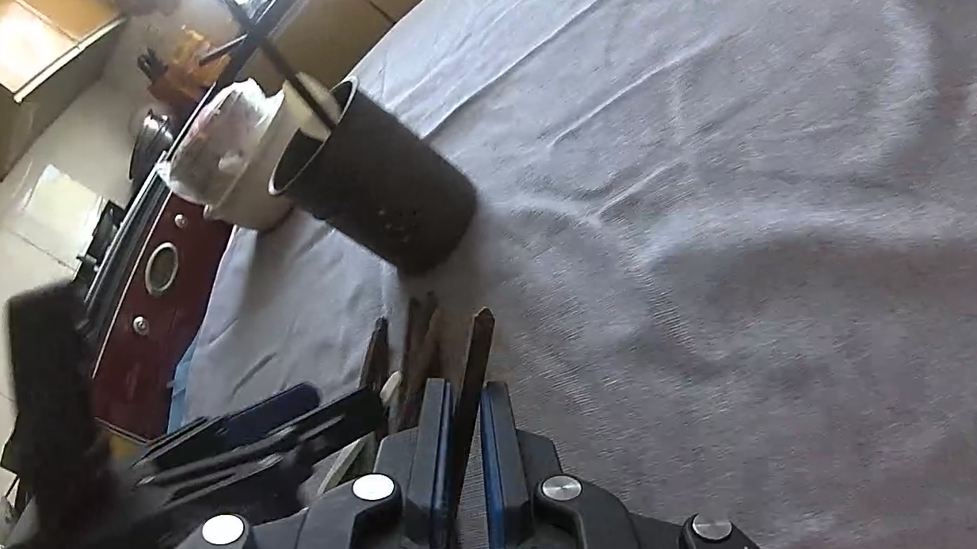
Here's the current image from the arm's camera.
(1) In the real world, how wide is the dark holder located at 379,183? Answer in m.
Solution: 0.069
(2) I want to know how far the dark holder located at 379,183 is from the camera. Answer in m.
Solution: 0.254
